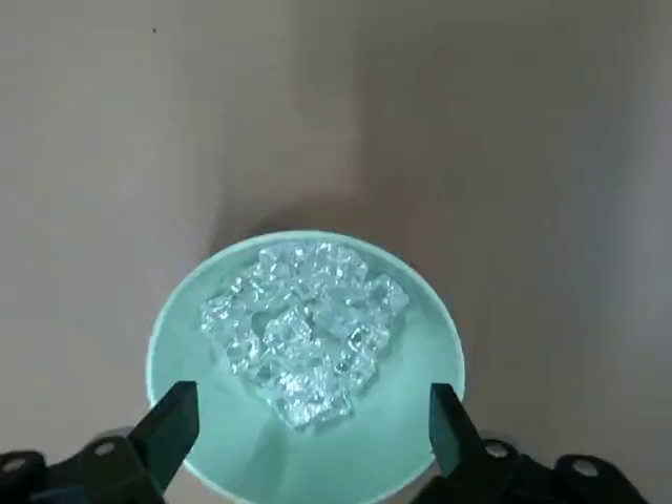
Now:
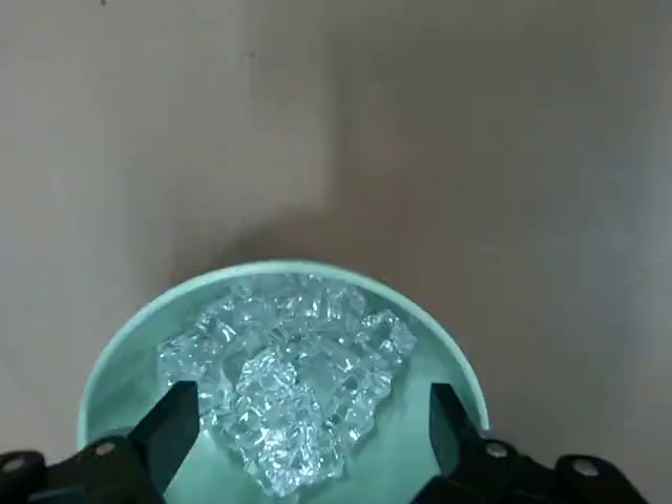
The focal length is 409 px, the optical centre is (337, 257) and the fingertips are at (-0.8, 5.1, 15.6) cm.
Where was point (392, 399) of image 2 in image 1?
[390, 350]
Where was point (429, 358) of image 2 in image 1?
[421, 317]
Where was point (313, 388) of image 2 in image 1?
[325, 342]
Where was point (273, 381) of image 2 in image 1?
[292, 335]
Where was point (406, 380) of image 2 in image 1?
[402, 337]
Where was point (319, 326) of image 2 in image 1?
[334, 286]
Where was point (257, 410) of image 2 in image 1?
[279, 359]
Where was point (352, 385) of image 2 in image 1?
[357, 339]
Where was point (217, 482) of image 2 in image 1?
[245, 420]
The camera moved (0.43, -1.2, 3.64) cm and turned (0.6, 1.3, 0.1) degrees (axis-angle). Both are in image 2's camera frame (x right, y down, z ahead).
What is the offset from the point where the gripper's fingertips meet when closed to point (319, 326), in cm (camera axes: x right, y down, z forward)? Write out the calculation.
Same point in image 1: (334, 286)
Lens distortion: small
Corrected for the turn = (334, 286) rotated by (-0.6, -1.3, -0.1) degrees = (325, 290)
Parallax in y = 290 - 326 = -36 px
Pixels from centre = 290 - 257 = 33 px
Depth = (focal length · move down - pixels from centre · move ahead) / parallax = (409 · (-1.2) - 33 · 3.64) / (-36) = (-490.8 - 120.12) / (-36) = -610.92 / (-36) = 17.0 cm
Right of the camera = (x - centre x) · depth / focal length = (319 - 337) · 17.0 / 409 = -0.7 cm
Down from the camera = (y - centre y) · depth / focal length = (326 - 257) · 17.0 / 409 = 2.9 cm
From the fingertips = (right, down, depth) - fingertips = (-0.7, 2.9, 17.0) - (-0.8, 5.1, 15.6) = (0.1, -2.2, 1.4) cm
Would the fingertips close on that exact spot? no
